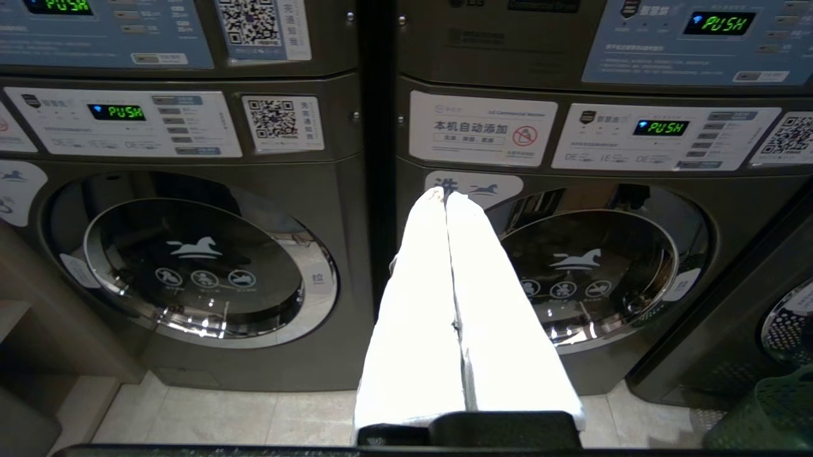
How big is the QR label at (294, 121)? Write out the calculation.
Actual size ≈ 9.7 cm
Endpoints: (250, 125), (320, 120)
Size in the image = √((320 - 250)² + (125 - 120)²) = 70 px
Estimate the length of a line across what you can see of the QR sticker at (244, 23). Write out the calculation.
Actual size ≈ 6.3 cm
Endpoints: (223, 23), (278, 23)
Size in the image = 278 - 223 = 55 px
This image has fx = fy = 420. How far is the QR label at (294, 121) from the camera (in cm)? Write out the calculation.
Depth = focal length × actual size / size in the image = 420 × 9.7 / 70 = 58.2 cm
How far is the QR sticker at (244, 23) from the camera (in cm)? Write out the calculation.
Depth = focal length × actual size / size in the image = 420 × 6.3 / 55 = 48.1 cm
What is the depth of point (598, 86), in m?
0.518
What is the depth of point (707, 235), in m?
0.739
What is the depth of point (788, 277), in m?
0.796
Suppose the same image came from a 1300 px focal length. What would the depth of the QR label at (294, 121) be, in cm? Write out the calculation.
Depth = focal length × actual size / size in the image = 1300 × 9.7 / 70 = 180.1 cm
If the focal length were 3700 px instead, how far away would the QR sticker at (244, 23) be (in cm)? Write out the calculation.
Depth = focal length × actual size / size in the image = 3700 × 6.3 / 55 = 423.8 cm
